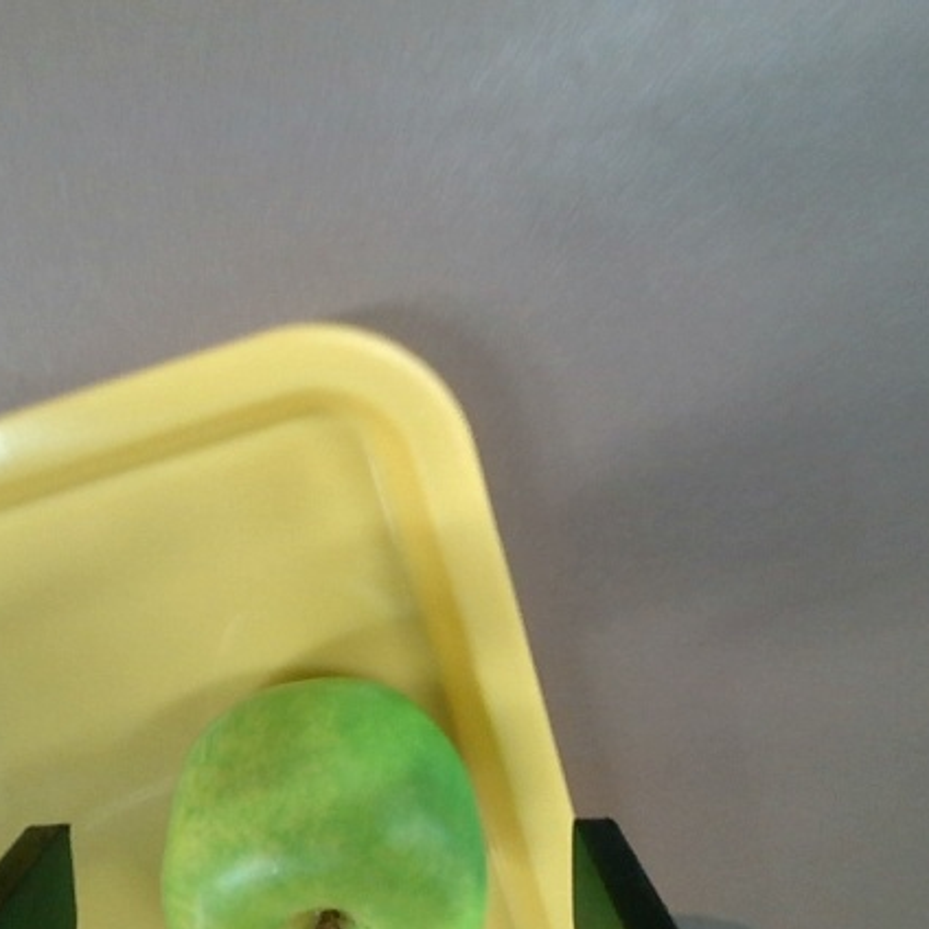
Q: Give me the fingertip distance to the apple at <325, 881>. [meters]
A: 0.021 meters
